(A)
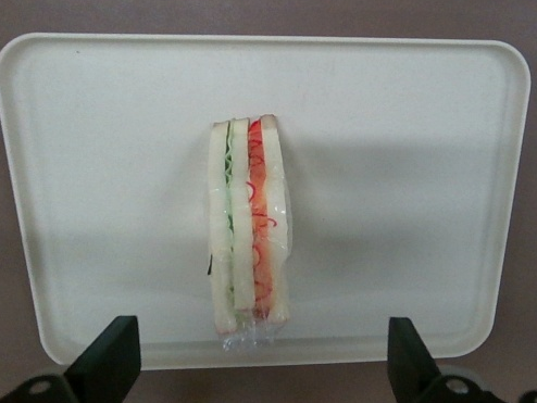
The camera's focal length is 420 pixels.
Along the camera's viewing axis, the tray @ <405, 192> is 327 millimeters out.
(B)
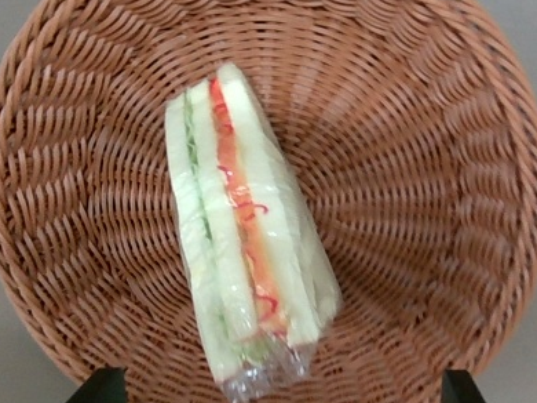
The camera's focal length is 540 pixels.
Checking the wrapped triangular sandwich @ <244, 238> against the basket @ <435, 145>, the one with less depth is the wrapped triangular sandwich.
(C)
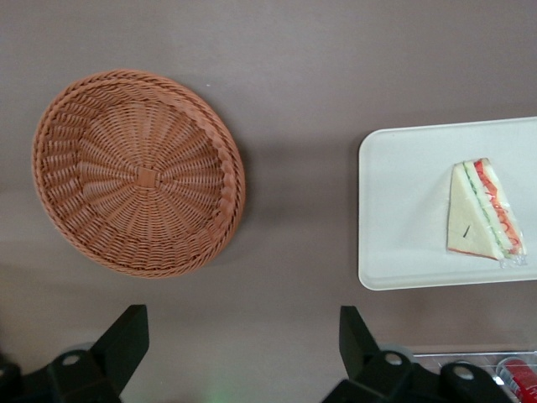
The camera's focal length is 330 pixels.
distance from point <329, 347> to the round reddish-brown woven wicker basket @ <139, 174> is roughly 448 millimeters
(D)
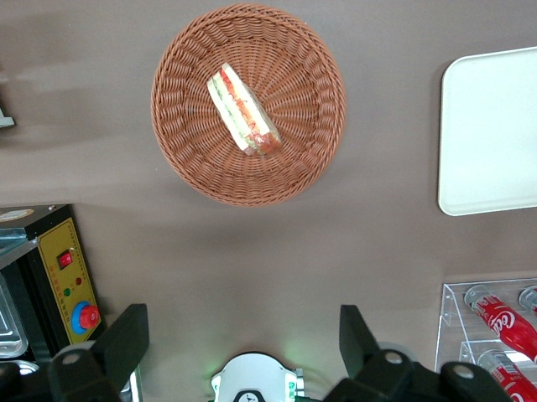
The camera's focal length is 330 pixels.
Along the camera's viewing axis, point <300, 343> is 692 millimeters out.
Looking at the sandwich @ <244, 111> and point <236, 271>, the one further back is point <236, 271>.
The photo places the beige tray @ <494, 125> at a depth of 540 millimeters.
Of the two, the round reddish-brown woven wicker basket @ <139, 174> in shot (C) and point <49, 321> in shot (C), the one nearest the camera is the round reddish-brown woven wicker basket @ <139, 174> in shot (C).
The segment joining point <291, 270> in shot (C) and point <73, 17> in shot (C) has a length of 476 millimeters.
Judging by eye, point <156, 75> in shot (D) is 471 millimeters from the camera.
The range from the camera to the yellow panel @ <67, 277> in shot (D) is 569 millimeters.
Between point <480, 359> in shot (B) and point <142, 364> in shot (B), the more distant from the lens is point <142, 364> in shot (B).
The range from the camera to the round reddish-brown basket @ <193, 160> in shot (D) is 541 millimeters.
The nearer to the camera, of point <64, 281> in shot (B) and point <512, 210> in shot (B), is point <512, 210> in shot (B).
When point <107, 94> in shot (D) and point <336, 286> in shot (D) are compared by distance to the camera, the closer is point <107, 94> in shot (D).
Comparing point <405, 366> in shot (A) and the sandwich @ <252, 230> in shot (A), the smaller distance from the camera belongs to point <405, 366> in shot (A).
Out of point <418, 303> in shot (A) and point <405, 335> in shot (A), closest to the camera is point <405, 335> in shot (A).
